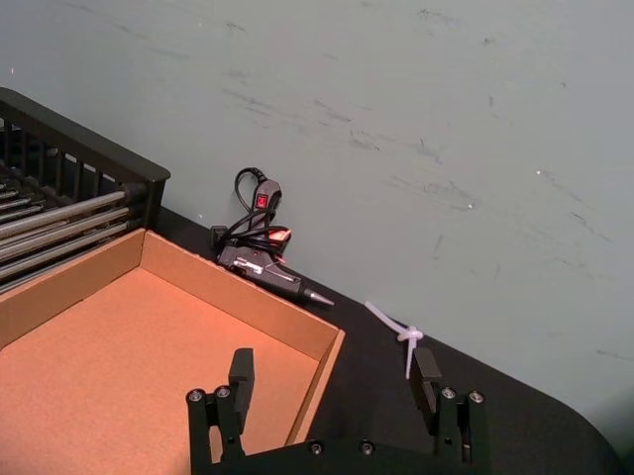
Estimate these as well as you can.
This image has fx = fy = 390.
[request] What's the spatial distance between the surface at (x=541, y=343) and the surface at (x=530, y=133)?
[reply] Roughly 8.4 in
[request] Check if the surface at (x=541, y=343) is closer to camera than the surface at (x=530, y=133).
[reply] No
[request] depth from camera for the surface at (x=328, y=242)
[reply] Roughly 16.7 in
